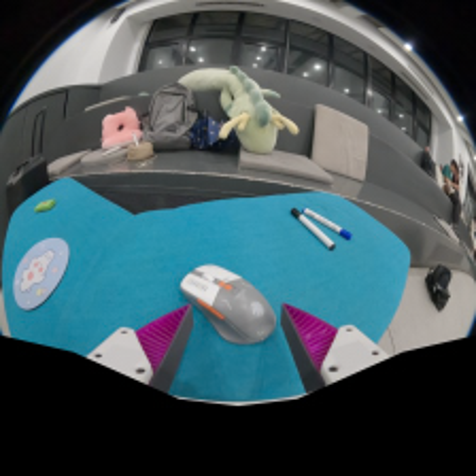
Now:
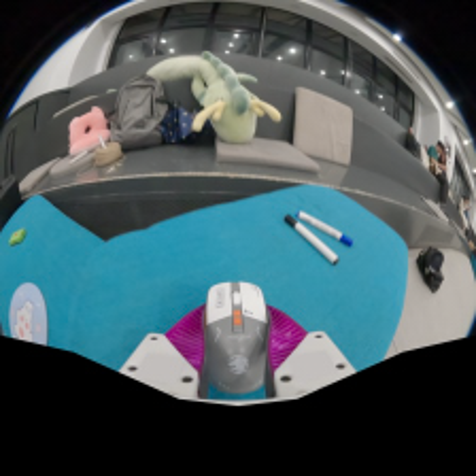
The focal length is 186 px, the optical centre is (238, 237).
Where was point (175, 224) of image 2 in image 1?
[198, 206]
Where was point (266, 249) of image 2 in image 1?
[271, 231]
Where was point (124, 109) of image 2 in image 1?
[157, 113]
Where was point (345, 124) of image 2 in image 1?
[361, 141]
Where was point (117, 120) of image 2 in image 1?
[150, 122]
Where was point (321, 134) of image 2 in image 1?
[338, 150]
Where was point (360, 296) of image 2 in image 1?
[353, 277]
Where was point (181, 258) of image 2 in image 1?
[200, 228]
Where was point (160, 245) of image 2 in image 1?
[184, 219]
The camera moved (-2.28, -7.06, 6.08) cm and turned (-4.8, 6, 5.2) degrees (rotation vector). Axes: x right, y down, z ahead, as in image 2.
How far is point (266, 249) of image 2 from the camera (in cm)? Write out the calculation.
In image 1: (271, 231)
Lens distortion: small
With the camera's turn undone = (271, 231) rotated by (4.8, -6, -5.2) degrees = (250, 213)
Shift in y = 213 - 249 = -36 px
Pixels from centre = 213 - 237 = -24 px
Depth = (focal length * move down - pixels from centre * move ahead) / shift = (186 * (-7.06) - (-24) * 6.08) / (-36) = (-1313.16 - (-145.92)) / (-36) = -1167.24 / (-36) = 32.4 cm
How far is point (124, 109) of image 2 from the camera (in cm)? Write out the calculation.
In image 1: (157, 113)
Lens distortion: too large to triangulate
Estimated depth: about 64.1 cm
